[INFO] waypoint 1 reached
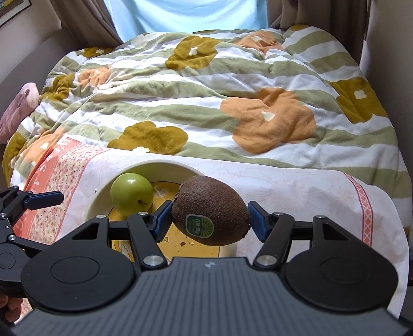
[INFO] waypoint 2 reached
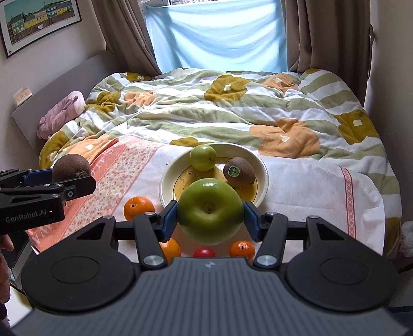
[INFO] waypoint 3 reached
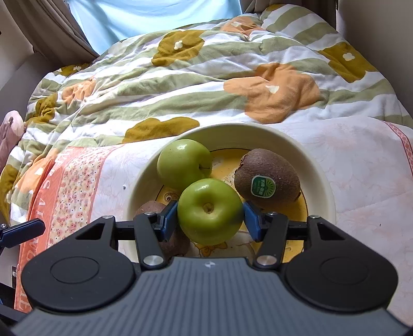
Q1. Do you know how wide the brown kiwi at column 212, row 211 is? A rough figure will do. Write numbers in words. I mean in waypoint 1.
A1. Five centimetres

